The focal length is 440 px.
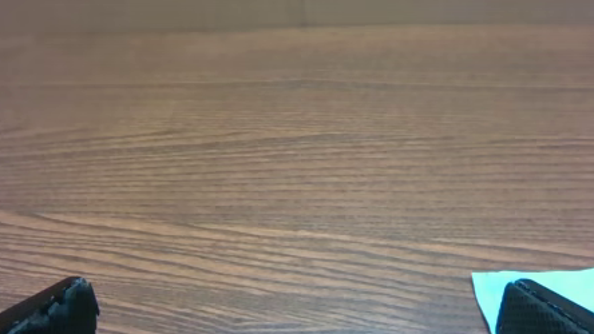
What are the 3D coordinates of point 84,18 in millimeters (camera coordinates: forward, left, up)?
(651, 325, 229)

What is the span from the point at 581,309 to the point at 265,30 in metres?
0.586

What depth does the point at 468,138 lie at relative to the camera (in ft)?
1.255

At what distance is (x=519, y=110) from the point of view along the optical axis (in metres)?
0.406

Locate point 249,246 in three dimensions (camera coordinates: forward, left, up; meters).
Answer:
(0.315, 0.034, -0.057)

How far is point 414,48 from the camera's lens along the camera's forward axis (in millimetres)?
523

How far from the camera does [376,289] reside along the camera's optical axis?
27.8cm

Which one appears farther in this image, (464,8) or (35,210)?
(464,8)

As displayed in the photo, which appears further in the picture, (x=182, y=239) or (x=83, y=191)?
(x=83, y=191)

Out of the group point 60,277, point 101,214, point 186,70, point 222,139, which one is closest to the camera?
point 60,277

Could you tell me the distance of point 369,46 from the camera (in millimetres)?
541

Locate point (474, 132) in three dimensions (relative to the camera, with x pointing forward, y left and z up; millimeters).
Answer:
(388, -159, 31)

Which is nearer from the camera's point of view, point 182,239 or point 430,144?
point 182,239

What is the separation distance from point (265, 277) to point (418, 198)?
5.12 inches

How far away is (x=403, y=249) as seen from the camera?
0.300 m

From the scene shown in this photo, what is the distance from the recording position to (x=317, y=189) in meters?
0.353

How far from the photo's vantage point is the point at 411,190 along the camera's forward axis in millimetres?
342

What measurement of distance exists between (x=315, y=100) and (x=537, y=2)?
12.74 inches

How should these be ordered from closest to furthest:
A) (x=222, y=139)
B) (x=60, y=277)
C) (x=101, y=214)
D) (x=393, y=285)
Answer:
(x=393, y=285) < (x=60, y=277) < (x=101, y=214) < (x=222, y=139)

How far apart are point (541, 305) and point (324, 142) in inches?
12.67

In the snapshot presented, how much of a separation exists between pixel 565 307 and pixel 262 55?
1.673 ft

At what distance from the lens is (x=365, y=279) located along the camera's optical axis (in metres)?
0.284

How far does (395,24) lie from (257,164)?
322mm
